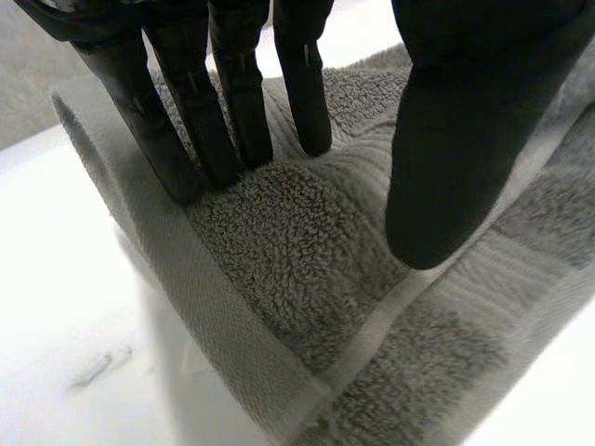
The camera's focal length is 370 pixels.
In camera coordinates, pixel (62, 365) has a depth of 0.16 m.
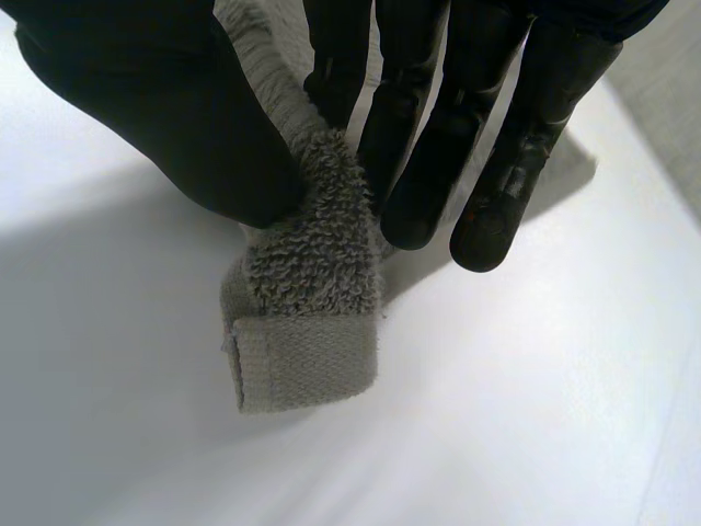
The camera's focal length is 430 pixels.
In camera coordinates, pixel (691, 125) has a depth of 0.52 m.
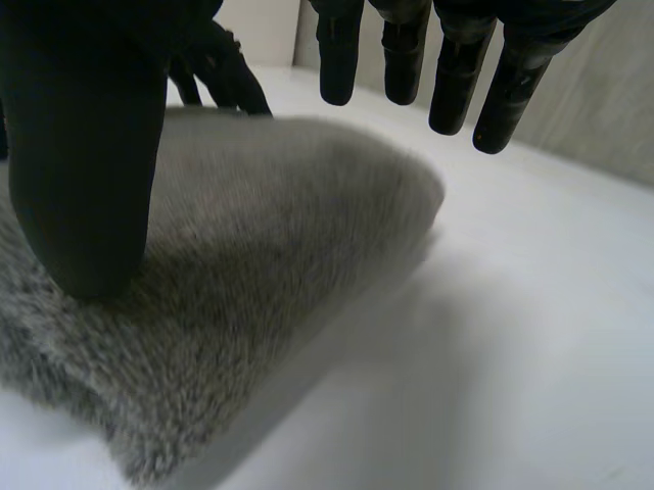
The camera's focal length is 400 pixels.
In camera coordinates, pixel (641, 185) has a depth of 0.53 m.
